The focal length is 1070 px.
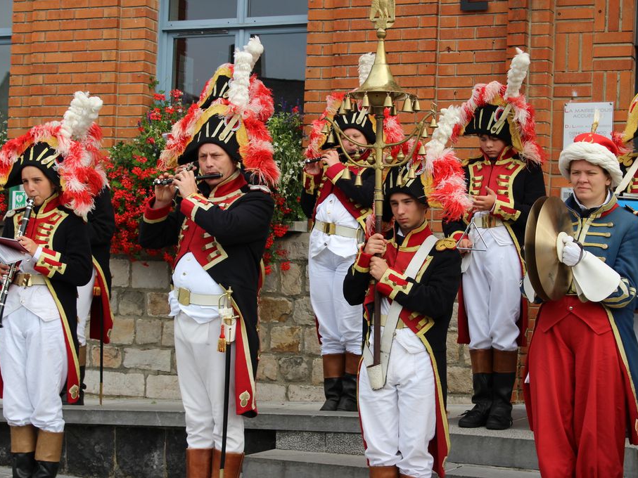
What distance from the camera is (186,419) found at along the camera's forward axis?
5807 mm

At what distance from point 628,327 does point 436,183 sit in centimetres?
117

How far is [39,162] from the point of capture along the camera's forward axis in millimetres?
6465

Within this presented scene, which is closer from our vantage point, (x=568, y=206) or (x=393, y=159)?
(x=568, y=206)

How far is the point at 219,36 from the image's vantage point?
9779 mm

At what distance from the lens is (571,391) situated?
5.19 meters

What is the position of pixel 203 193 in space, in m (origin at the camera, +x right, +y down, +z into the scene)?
(-0.65, -0.26, 6.08)

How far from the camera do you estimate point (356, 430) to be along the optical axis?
6.64m

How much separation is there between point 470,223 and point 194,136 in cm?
184

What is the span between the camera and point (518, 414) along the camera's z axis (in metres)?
7.14

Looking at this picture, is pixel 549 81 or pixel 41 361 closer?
pixel 41 361

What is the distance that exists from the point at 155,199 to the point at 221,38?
4032 mm

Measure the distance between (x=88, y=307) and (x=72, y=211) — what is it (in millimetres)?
1556

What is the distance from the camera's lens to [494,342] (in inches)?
259

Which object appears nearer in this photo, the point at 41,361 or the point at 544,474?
the point at 544,474

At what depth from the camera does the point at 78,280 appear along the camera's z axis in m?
6.47

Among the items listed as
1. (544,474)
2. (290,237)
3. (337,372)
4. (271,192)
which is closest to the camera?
(544,474)

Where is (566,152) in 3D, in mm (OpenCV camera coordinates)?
(1225, -426, 5315)

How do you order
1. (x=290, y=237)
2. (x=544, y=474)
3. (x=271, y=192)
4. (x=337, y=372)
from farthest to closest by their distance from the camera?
1. (x=290, y=237)
2. (x=337, y=372)
3. (x=271, y=192)
4. (x=544, y=474)

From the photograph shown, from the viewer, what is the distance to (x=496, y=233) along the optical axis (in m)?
6.60

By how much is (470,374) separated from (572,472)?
288cm

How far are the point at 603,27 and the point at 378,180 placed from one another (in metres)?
3.32

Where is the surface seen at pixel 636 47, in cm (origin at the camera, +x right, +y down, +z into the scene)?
(237, -143, 801)
